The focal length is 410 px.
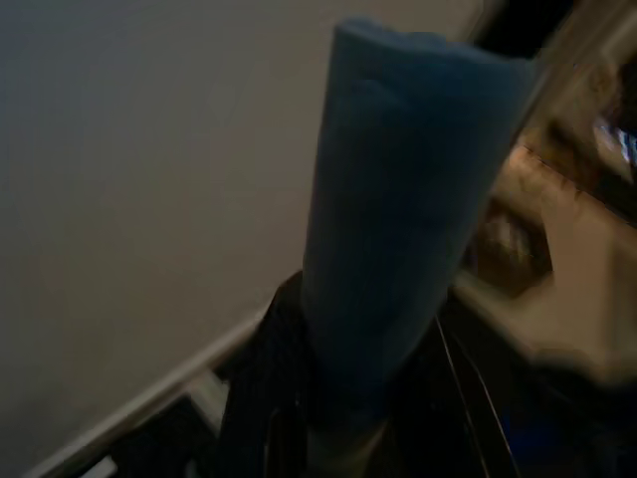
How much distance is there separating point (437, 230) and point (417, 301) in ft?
0.039

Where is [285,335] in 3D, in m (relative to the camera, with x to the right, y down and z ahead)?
(-0.006, 0.017, 0.069)

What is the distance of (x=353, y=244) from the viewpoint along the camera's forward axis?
0.058 meters

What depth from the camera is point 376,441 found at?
0.081 meters

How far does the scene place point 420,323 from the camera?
6.6 cm

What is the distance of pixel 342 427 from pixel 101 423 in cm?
59.7

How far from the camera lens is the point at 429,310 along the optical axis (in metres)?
0.065

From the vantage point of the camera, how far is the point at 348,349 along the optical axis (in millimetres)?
67

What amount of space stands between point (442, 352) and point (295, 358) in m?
0.025

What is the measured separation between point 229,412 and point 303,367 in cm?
1.3

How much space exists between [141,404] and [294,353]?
660mm

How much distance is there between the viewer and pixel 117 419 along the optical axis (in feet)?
1.920

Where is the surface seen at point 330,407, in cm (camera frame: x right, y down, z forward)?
(0.2, 3.2, 7.7)

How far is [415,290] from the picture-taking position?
61 mm

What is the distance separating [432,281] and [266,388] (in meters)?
0.030

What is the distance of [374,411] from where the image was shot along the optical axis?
3.00 inches

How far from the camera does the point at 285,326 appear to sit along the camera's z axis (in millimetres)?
71

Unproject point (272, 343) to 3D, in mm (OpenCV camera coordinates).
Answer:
(-8, 18, 68)
